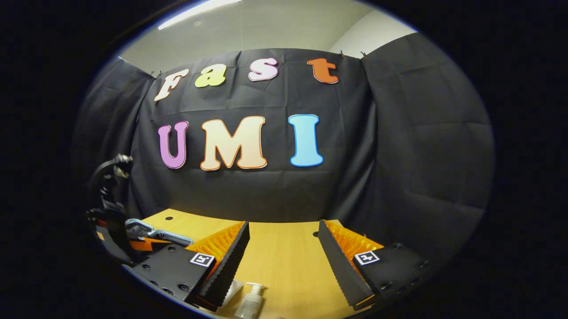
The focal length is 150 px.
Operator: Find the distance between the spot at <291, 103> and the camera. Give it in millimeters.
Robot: That's 724 millimeters.
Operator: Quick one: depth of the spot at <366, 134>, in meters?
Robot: That's 0.713 meters.
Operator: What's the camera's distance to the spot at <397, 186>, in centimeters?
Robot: The camera is 55.8 centimeters from the spot at <397, 186>.
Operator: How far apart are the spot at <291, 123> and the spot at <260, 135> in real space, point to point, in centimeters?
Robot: About 17.9 centimeters apart.
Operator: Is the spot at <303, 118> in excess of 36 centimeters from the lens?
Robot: Yes
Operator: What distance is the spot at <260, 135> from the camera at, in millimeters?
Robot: I'd estimate 722 millimeters.
